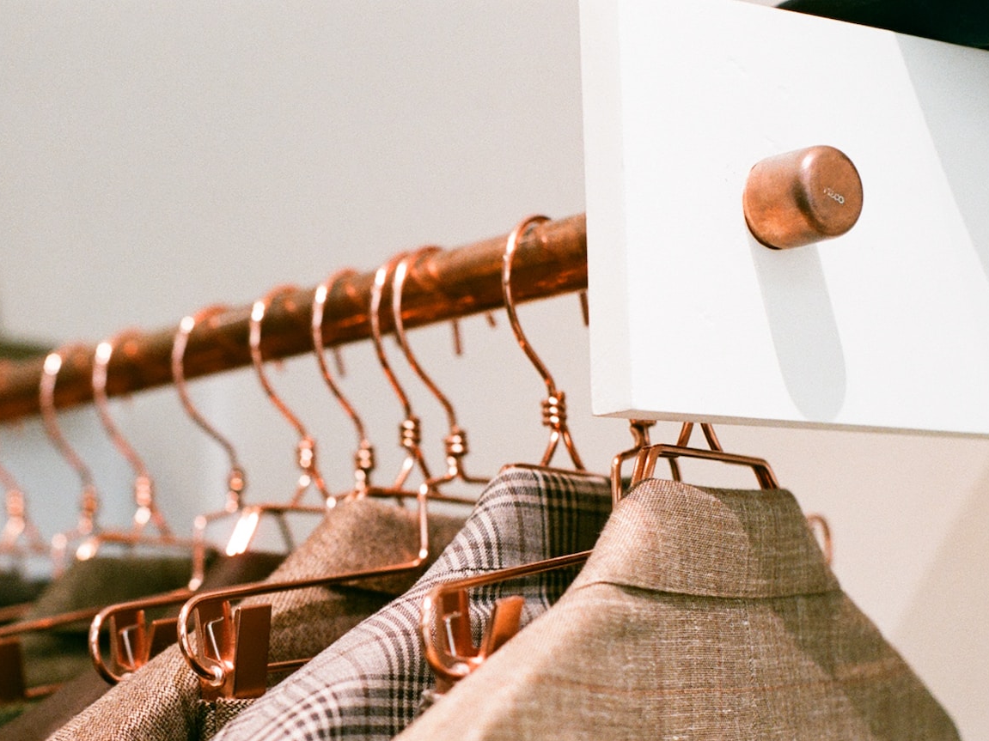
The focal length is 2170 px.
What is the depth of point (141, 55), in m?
1.709
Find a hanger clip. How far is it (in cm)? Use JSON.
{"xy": [459, 634], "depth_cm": 83.2}
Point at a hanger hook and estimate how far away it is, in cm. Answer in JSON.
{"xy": [529, 352], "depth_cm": 98.0}
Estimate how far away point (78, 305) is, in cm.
183.0
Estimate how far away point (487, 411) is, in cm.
135.1
